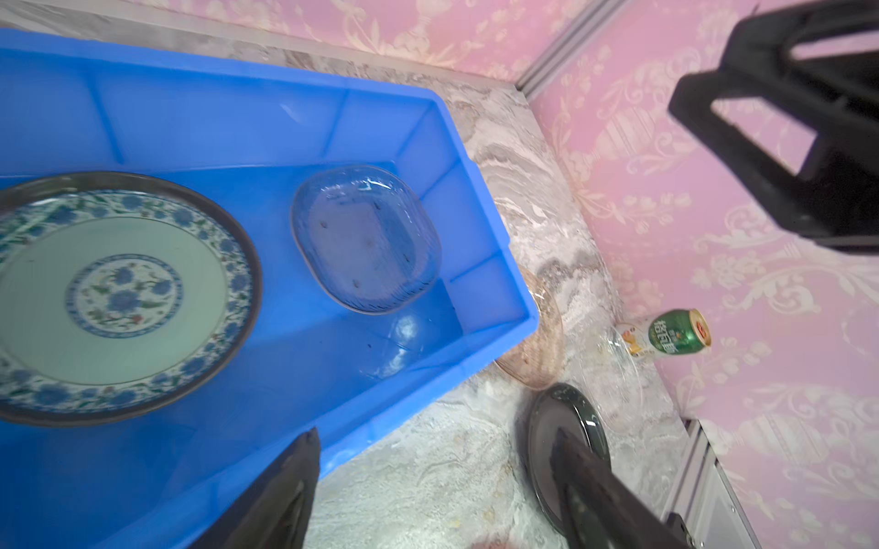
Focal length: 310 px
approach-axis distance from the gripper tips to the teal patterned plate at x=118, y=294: 10.9 centimetres
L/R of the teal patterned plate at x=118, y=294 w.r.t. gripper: left
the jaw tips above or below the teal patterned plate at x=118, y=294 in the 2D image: below
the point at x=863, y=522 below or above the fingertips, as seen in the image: below
